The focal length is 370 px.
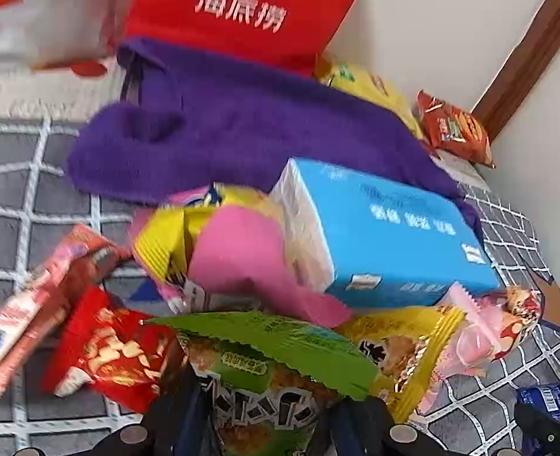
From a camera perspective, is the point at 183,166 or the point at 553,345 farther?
the point at 553,345

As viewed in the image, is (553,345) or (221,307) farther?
(553,345)

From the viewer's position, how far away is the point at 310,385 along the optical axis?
0.090 metres

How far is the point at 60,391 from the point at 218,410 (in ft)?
0.266

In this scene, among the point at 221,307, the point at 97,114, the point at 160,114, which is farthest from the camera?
the point at 160,114

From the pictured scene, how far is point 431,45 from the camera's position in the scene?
0.563 meters

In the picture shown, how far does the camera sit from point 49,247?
16.8 centimetres

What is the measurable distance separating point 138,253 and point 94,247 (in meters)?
0.051

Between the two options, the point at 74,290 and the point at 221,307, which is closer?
the point at 221,307

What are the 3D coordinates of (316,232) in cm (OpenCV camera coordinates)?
(1.8, 0.2, 18.2)

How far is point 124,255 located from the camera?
0.183 m

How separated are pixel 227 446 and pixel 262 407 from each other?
0.024 m

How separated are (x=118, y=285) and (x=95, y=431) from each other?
0.249 feet

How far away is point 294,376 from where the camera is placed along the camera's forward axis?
9.0 cm

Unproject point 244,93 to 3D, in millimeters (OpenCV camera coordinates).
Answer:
(-37, -146, 377)

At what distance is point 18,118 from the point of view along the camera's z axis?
0.208 m

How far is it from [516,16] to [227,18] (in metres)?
0.601

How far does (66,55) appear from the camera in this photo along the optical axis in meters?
0.302

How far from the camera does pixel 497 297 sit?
0.218 m

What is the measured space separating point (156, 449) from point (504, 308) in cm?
22.4

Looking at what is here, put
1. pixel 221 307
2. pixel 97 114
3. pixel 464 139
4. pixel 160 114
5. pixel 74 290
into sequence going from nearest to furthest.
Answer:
pixel 221 307 → pixel 74 290 → pixel 97 114 → pixel 160 114 → pixel 464 139

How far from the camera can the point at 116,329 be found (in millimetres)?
137

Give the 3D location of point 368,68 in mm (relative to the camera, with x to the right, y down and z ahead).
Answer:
(151, -276, 573)
